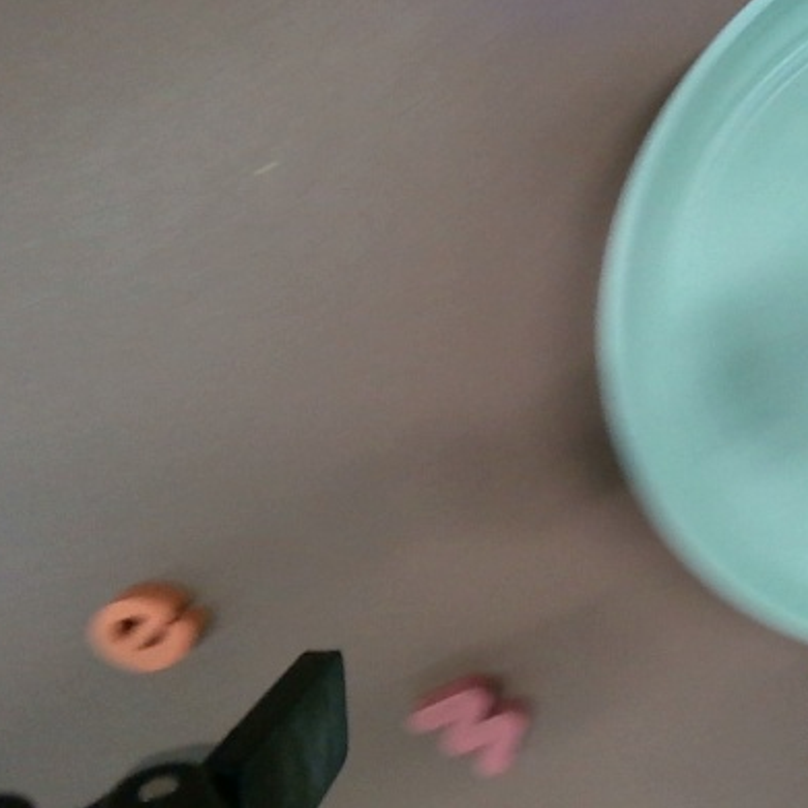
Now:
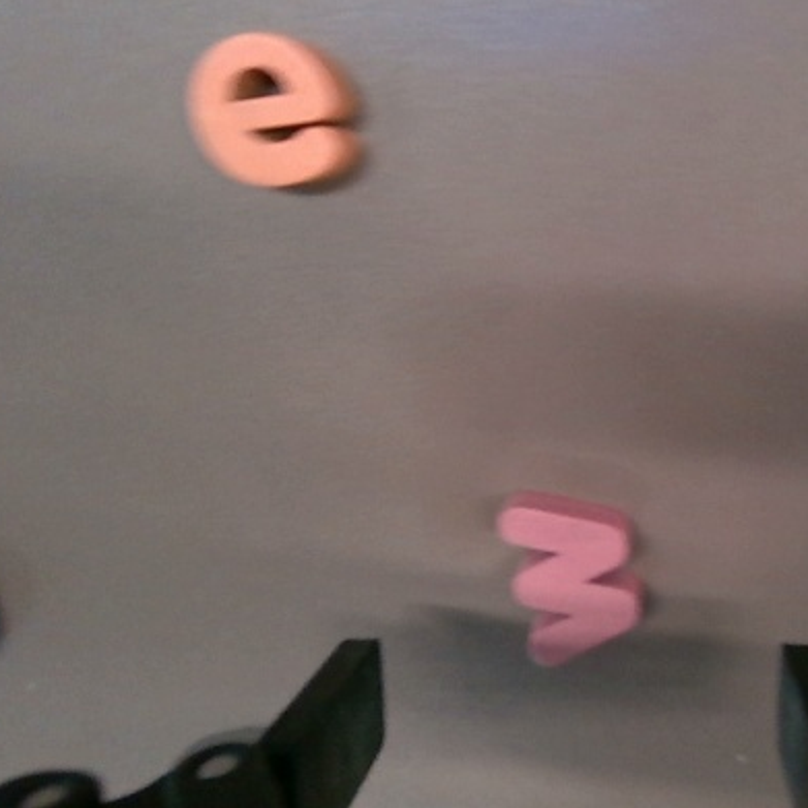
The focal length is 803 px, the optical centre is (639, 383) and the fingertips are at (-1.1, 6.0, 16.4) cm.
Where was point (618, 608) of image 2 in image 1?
[507, 724]
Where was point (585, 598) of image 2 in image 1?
[486, 731]
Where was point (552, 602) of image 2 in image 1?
[468, 744]
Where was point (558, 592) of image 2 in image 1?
[468, 737]
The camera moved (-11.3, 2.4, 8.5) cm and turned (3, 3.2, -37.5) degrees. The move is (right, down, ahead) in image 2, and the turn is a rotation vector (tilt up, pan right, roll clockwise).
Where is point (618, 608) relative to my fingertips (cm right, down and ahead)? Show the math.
In image 1: (507, 724)
Lens distortion: small
With the camera's turn undone = (507, 724) rotated by (-3, -3.2, 37.5) degrees = (259, 606)
Shift in x = 259 - 618 = -359 px
Pixels from centre = 259 - 639 = -380 px
Depth = (focal length * move right - pixels from centre * move ahead) / shift = (803 * (-11.3) - (-380) * 8.5) / (-359) = (-9073.9 - (-3230)) / (-359) = -5843.9 / (-359) = 16.3 cm
Right of the camera = (x - centre x) * depth / focal length = (618 - 639) * 16.3 / 803 = -0.4 cm
Down from the camera = (y - centre y) * depth / focal length = (608 - 383) * 16.3 / 803 = 4.6 cm
From the fingertips = (right, down, depth) - fingertips = (-0.4, 4.6, 16.3) - (-1.1, 6.0, 16.4) = (0.7, -1.4, -0.1) cm
Would closing now pinch that exact spot? maybe
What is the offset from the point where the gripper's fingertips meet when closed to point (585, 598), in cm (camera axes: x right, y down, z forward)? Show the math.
In image 1: (486, 731)
Lens distortion: small
With the camera's turn undone = (486, 731) rotated by (-3, -3.2, 37.5) degrees = (236, 599)
Shift in x = 236 - 585 = -349 px
Pixels from centre = 236 - 639 = -403 px
Depth = (focal length * move right - pixels from centre * move ahead) / shift = (803 * (-11.3) - (-403) * 8.5) / (-349) = (-9073.9 - (-3425.5)) / (-349) = -5648.4 / (-349) = 16.2 cm
Right of the camera = (x - centre x) * depth / focal length = (585 - 639) * 16.2 / 803 = -1.1 cm
Down from the camera = (y - centre y) * depth / focal length = (598 - 383) * 16.2 / 803 = 4.3 cm
From the fingertips = (right, down, depth) - fingertips = (-1.1, 4.3, 16.2) - (-1.1, 6.0, 16.4) = (0.0, -1.7, -0.2) cm
Would closing now pinch that exact spot? maybe
